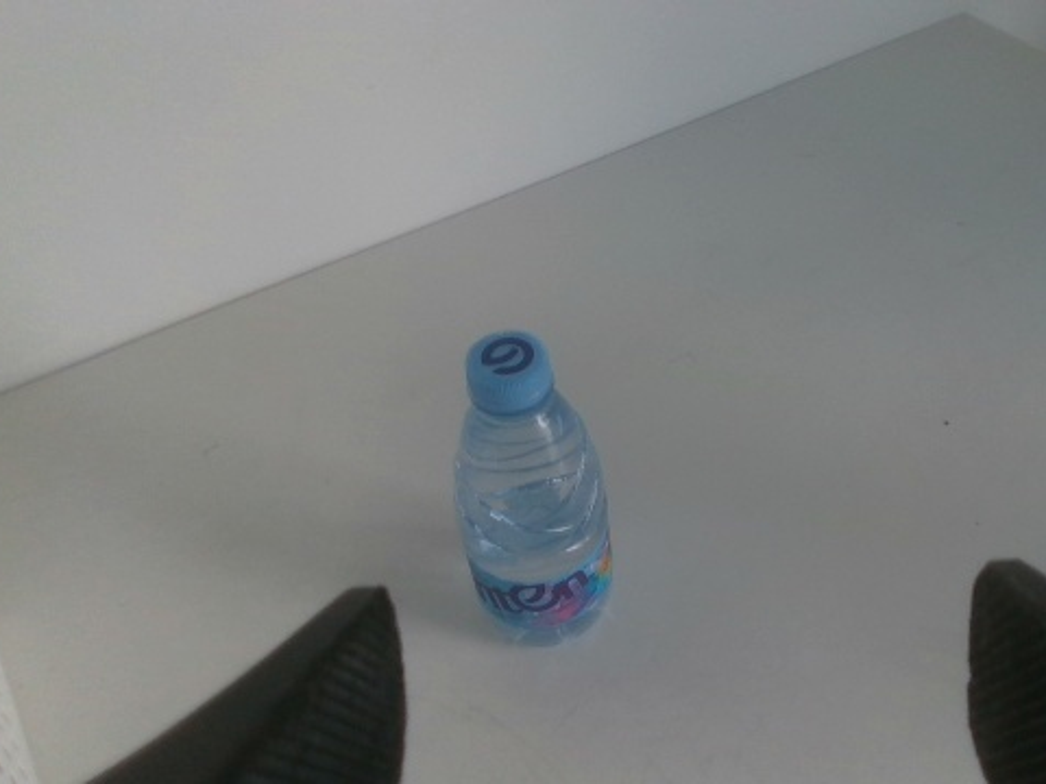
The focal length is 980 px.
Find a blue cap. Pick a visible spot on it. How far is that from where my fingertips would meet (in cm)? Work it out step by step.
Where the fingertips would meet: pixel (699, 649), depth ≈ 11.9 cm
Blue cap: pixel (506, 358), depth ≈ 37.5 cm
Ahead = object depth - fingertip depth = 37.5 - 11.9 = 25.6 cm
Right of the fingertips ≈ -6.5 cm
Down from the fingertips ≈ -4.4 cm
Distance = √(ahead² + right² + down²) = √(25.6² + (-6.5)² + (-4.4)²) = 26.8 cm
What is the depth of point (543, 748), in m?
0.437
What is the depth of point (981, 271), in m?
0.671
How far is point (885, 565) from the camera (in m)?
0.502
